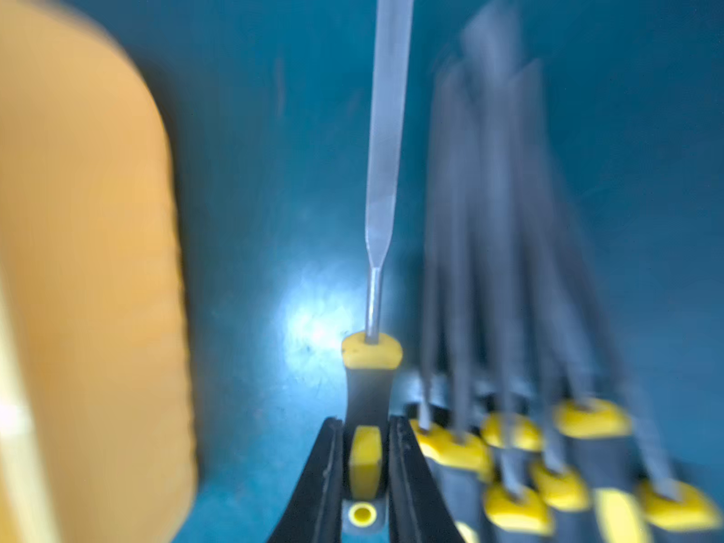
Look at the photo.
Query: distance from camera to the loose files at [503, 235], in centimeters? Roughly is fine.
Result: 10
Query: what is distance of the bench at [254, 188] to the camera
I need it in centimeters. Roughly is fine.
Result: 12
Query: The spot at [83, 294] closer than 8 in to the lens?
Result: yep
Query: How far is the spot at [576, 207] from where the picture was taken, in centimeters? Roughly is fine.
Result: 10
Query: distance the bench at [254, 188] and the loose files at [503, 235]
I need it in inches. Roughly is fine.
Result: 4
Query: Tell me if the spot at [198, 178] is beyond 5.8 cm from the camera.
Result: yep
